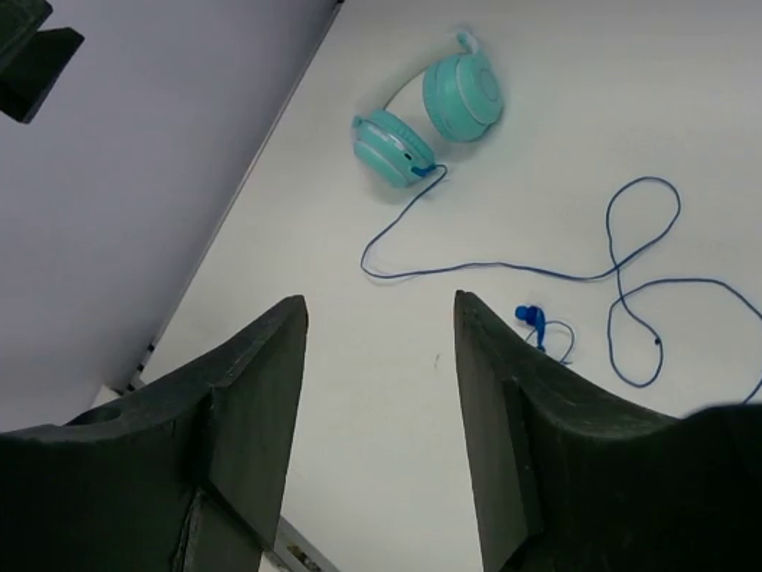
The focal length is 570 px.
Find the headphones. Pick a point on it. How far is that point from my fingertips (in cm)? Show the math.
Where the fingertips would meet: pixel (379, 306), depth ≈ 14.9 cm
Headphones: pixel (462, 97), depth ≈ 51.8 cm
Forward = object depth - fingertip depth = 51.8 - 14.9 = 36.9 cm
Right of the fingertips ≈ 6.2 cm
Down from the fingertips ≈ -14.2 cm
Total distance = √(forward² + right² + down²) = √(36.9² + 6.2² + (-14.2)²) = 40.0 cm
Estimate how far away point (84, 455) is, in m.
0.05
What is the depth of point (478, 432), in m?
0.11
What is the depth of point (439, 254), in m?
0.54
